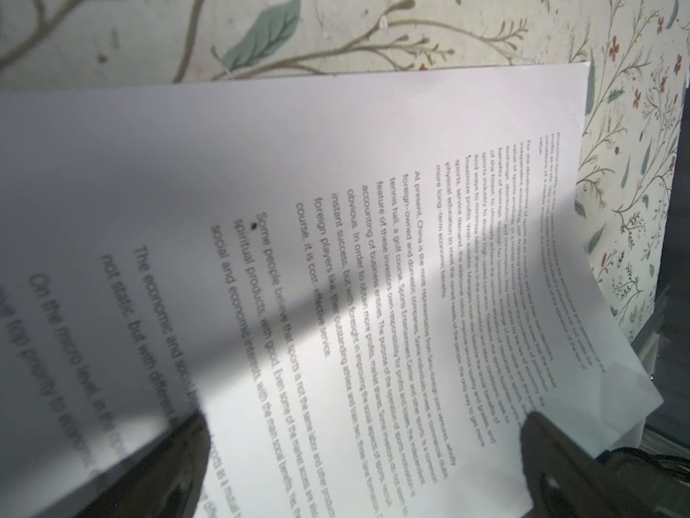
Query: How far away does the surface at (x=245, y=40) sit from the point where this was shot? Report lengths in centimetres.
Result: Estimated at 8.3 centimetres.
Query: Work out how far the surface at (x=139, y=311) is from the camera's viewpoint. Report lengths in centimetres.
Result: Somewhere near 8.5 centimetres.
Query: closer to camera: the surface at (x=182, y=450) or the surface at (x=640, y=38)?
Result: The surface at (x=182, y=450) is closer.
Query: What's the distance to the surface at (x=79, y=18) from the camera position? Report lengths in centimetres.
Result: 6.7 centimetres or so.
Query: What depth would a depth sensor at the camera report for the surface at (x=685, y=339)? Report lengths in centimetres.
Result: Depth: 43.7 centimetres.
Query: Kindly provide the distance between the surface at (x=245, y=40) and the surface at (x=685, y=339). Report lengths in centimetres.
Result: approx 65.2 centimetres
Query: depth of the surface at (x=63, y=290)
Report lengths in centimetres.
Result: I'd estimate 7.6 centimetres.
